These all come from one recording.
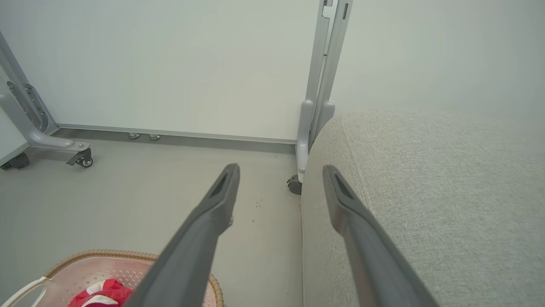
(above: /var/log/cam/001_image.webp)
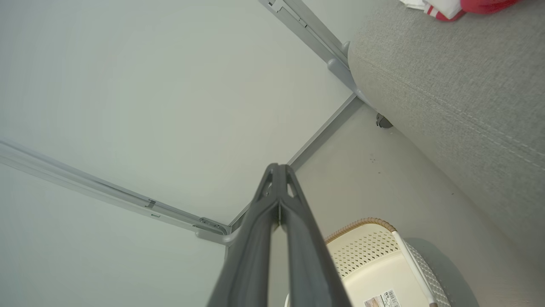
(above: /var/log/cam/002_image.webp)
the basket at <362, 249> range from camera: 47.9 cm
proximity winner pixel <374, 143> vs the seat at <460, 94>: the seat at <460, 94>
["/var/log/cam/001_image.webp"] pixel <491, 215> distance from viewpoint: 19.0 cm
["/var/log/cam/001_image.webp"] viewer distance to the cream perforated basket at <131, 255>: 34.1 cm
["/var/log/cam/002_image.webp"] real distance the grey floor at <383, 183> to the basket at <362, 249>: 21.2 cm
